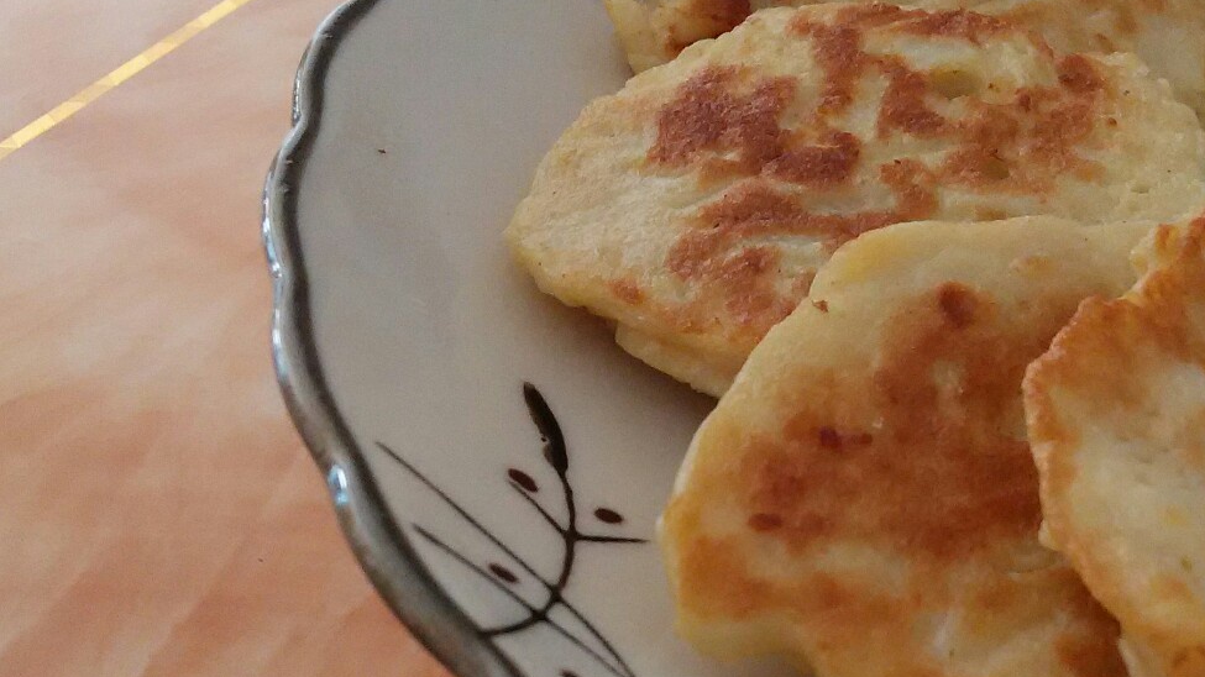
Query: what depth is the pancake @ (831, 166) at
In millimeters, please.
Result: 272 mm
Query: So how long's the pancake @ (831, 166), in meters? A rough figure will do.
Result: 0.08 m
